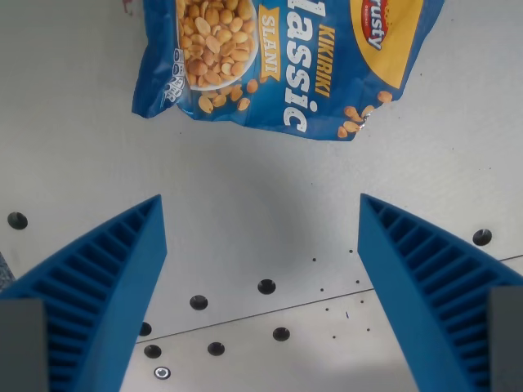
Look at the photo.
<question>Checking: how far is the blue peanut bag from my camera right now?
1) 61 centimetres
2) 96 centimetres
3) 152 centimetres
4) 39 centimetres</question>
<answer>4</answer>
